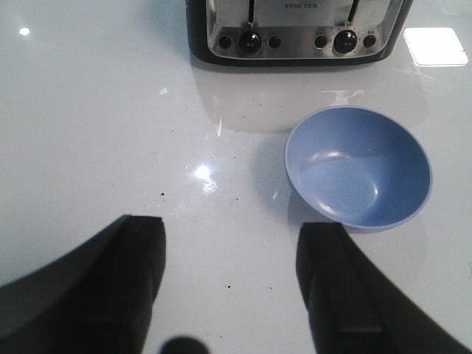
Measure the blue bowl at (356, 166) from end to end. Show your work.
Physical size ≈ 13.2 cm
Endpoints: (294, 129), (422, 206)
Size in the image = √((422 − 294)² + (206 − 129)²) = 149 px
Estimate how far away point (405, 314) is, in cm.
7.5
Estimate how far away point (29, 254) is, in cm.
34.2
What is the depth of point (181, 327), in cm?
30.9
